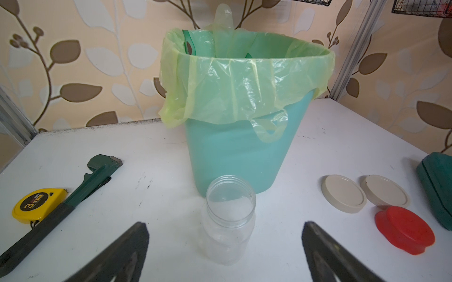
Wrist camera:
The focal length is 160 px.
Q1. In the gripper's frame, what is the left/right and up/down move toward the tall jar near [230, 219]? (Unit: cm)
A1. The in-plane displacement from the gripper axis to the tall jar near [230, 219] amounts to 0.6 cm right and 6.8 cm down.

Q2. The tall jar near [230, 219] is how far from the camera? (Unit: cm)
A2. Its depth is about 17.9 cm.

